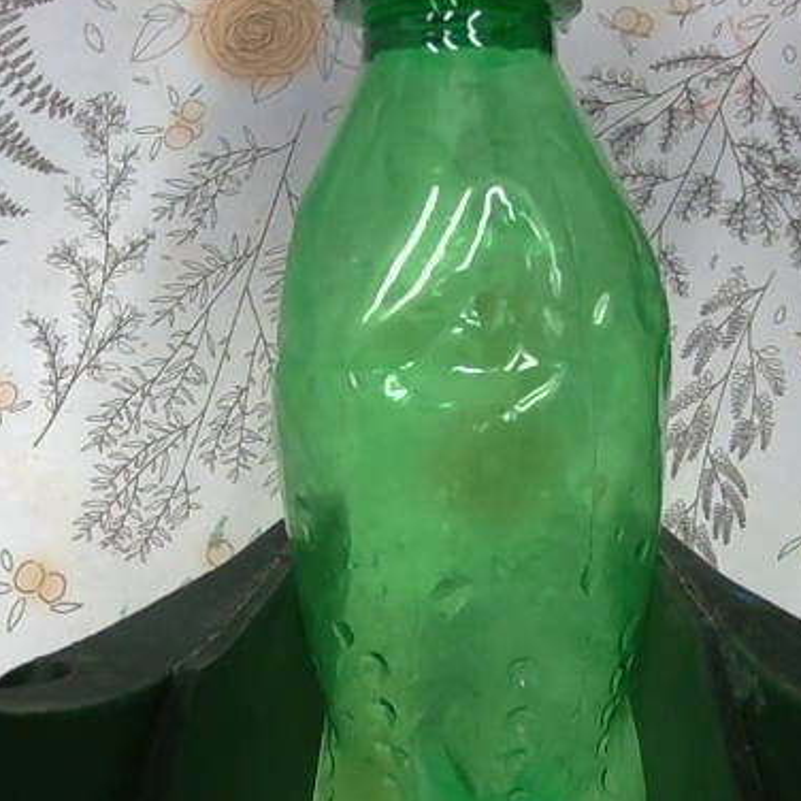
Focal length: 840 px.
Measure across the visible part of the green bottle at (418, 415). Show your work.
Real size ≈ 5.0 cm
Edges: (278, 415), (663, 415)
Size in pixels = 663 - 278 = 385 px
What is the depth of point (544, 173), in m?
0.100
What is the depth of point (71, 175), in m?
0.277
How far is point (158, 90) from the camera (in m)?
0.283
